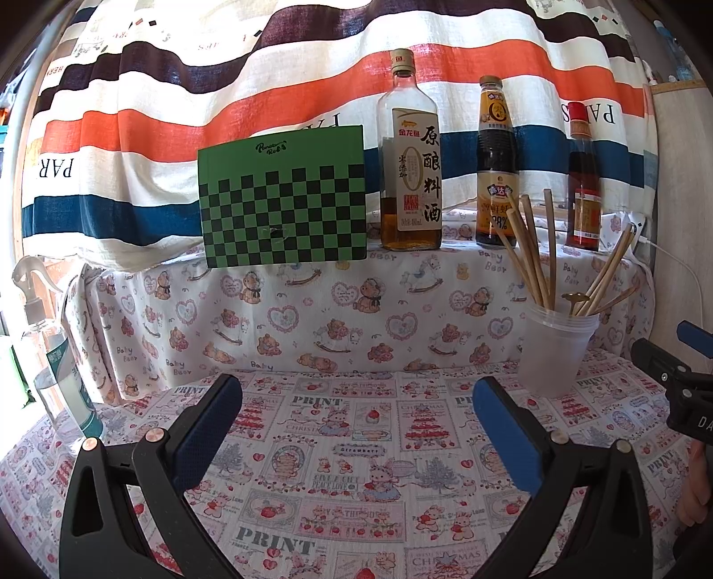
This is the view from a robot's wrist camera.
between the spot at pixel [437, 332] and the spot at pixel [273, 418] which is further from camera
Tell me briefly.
Probably the spot at pixel [437, 332].
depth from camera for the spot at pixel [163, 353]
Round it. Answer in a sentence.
The spot at pixel [163, 353] sits about 31 centimetres away.
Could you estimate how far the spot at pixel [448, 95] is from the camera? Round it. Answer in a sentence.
The camera is 28 centimetres from the spot at pixel [448, 95].
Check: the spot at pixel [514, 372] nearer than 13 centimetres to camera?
No
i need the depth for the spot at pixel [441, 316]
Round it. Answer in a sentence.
It's 30 centimetres away.
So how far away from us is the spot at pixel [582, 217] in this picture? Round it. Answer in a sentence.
It's 30 centimetres away.
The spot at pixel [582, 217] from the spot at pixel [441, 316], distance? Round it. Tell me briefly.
29 centimetres or so.
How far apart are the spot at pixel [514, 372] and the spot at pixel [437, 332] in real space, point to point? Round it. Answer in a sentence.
I get 12 centimetres.
